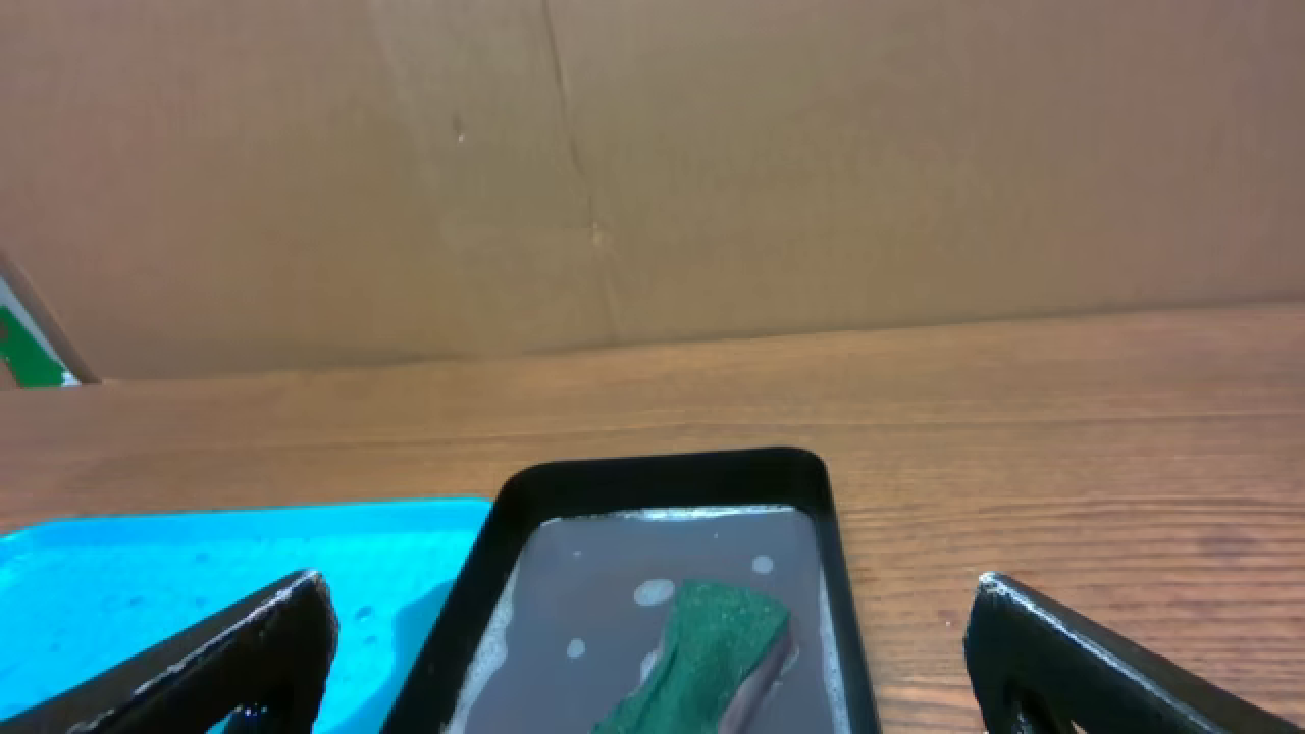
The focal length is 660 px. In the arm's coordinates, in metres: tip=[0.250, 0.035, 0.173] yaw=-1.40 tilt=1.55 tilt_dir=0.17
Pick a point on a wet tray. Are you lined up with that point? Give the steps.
Wet tray: pixel (614, 529)
Going straight down, the gripper lands: below the image
Offset right in the image ≈ -0.049 m
Offset up in the image ≈ 0.245 m
Image right, in the arm's axes = (cos(yaw), sin(yaw)) = (cos(-1.40), sin(-1.40)) = (0.170, -0.985)
Image up, in the arm's axes = (-sin(yaw), cos(yaw)) = (0.985, 0.170)
Move = offset right × image right + offset up × image up = -0.049 × (0.170, -0.985) + 0.245 × (0.985, 0.170) = (0.233, 0.090) m
Goal = tip + move = (0.250, 0.035) + (0.233, 0.090) = (0.483, 0.125) m
Distance to move = √(0.233² + 0.090²) = 0.250 m
Lined up (within 0.02 m)? 0.250 ≥ 0.02, so no
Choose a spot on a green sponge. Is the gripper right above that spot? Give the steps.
Green sponge: pixel (726, 641)
Going straight down, the gripper lands: below the image
Offset right in the image ≈ 0.009 m
Offset up in the image ≈ 0.146 m
Image right, in the arm's axes = (cos(yaw), sin(yaw)) = (cos(-1.40), sin(-1.40)) = (0.170, -0.985)
Image up, in the arm's axes = (-sin(yaw), cos(yaw)) = (0.985, 0.170)
Move = offset right × image right + offset up × image up = 0.009 × (0.170, -0.985) + 0.146 × (0.985, 0.170) = (0.145, 0.016) m
Goal = tip + move = (0.250, 0.035) + (0.145, 0.016) = (0.395, 0.051) m
Distance to move = √(0.145² + 0.016²) = 0.146 m
Lined up (within 0.02 m)? 0.146 ≥ 0.02, so no
